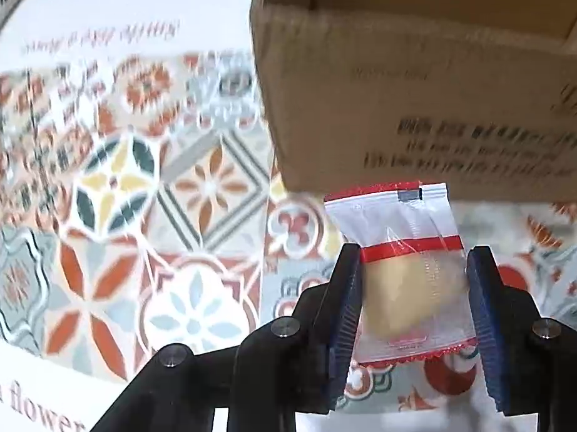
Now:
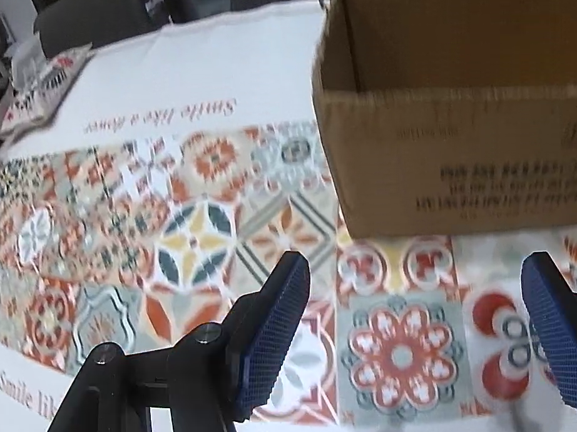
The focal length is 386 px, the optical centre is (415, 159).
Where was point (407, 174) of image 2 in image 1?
[357, 122]
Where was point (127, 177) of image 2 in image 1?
[56, 104]
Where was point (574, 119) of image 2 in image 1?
[572, 82]
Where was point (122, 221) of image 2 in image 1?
[44, 154]
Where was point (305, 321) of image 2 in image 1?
[227, 283]
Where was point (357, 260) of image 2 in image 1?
[290, 217]
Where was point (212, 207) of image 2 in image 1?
[137, 142]
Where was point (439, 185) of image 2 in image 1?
[395, 139]
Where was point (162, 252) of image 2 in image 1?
[80, 191]
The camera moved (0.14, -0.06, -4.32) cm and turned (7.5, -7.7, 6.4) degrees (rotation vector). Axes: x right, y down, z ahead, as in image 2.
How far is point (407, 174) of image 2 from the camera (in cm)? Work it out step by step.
Same point in image 1: (357, 122)
Lens distortion: small
Without the rotation = (357, 122) rotated by (-7.5, 7.7, -6.4) degrees = (408, 176)
Shift in y = 176 − 174 = 2 px, too small to triangulate
Estimated depth ≈ 22.9 cm
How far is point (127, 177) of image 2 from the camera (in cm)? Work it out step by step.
Same point in image 1: (56, 104)
Lens distortion: too large to triangulate
Estimated depth ≈ 34.6 cm
